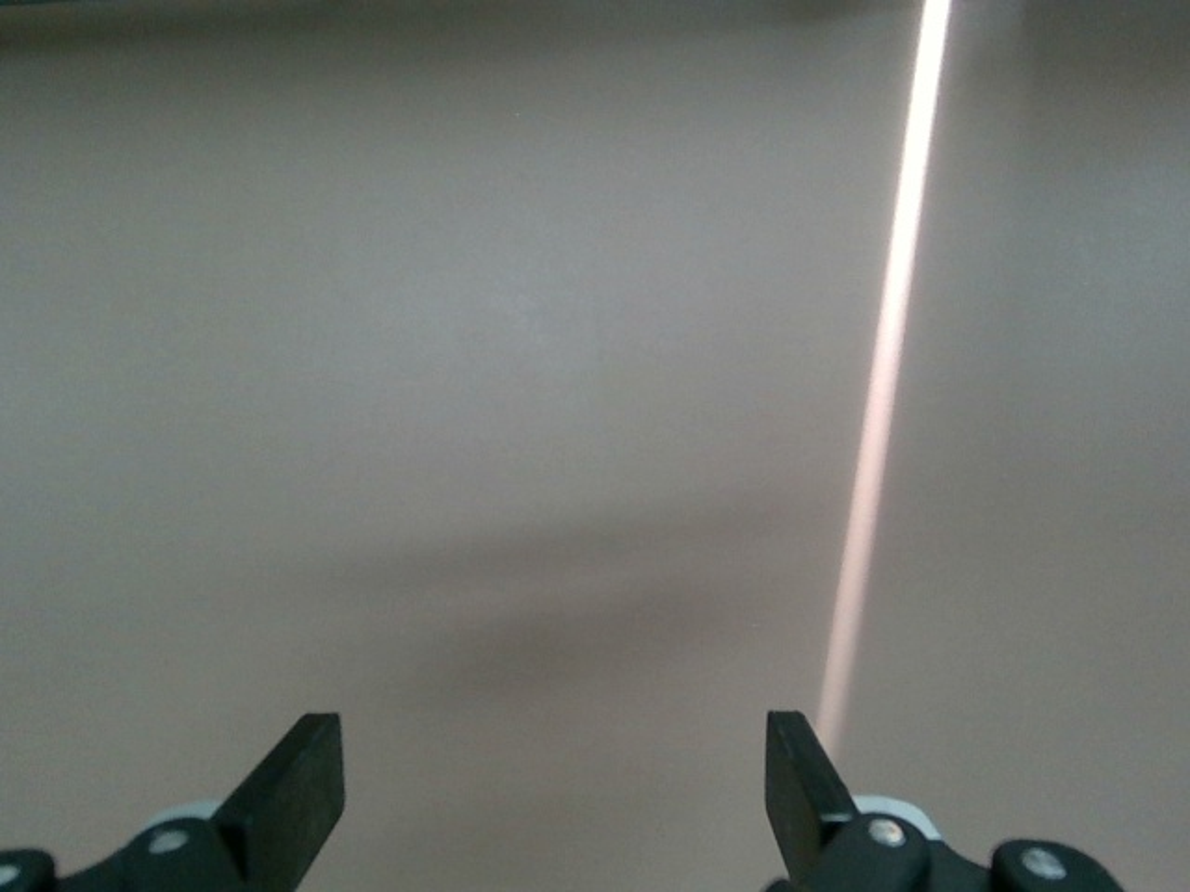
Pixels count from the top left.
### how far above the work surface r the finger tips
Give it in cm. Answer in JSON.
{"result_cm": 41.5}

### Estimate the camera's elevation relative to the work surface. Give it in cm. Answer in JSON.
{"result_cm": 57.5}

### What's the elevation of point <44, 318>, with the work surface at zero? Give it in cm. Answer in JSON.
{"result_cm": 0.0}

